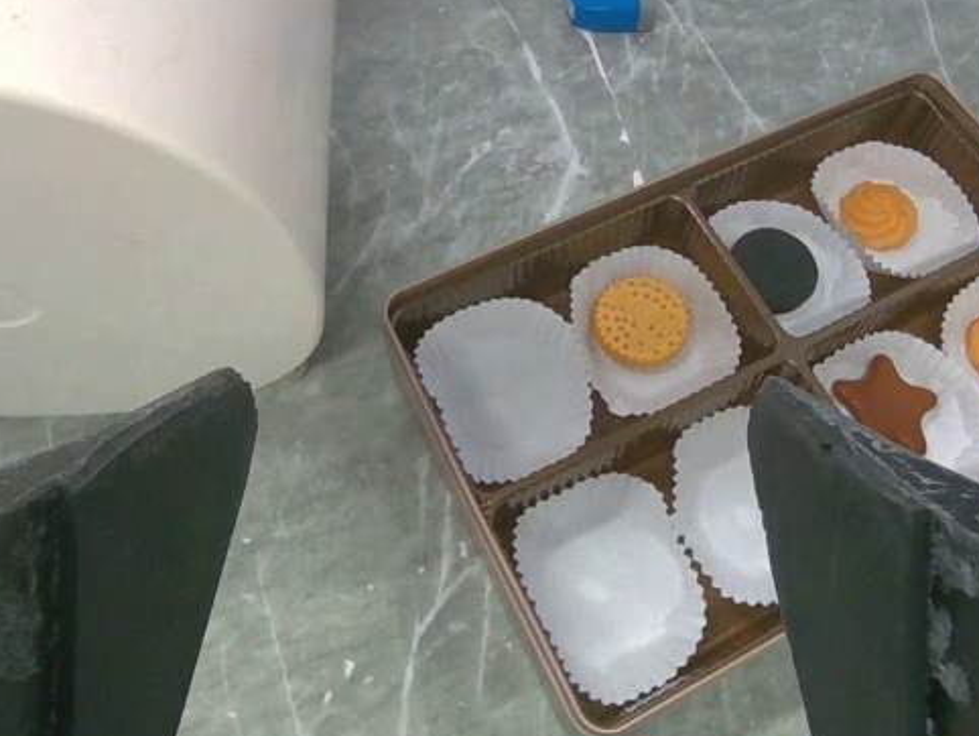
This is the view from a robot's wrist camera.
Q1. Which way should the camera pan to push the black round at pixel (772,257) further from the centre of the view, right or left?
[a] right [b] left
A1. [b] left

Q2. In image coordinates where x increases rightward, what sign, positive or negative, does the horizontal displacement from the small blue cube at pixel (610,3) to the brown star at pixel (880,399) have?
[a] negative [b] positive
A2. [b] positive

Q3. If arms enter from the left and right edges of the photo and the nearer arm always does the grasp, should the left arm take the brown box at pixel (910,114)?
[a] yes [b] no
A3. [b] no

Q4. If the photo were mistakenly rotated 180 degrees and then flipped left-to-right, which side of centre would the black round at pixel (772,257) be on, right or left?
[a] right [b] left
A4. [a] right

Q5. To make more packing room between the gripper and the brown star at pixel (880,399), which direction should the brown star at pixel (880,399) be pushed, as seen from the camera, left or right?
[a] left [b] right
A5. [b] right

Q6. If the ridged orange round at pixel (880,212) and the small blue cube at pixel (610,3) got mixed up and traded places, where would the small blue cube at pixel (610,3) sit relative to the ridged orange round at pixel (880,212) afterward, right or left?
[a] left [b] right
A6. [b] right

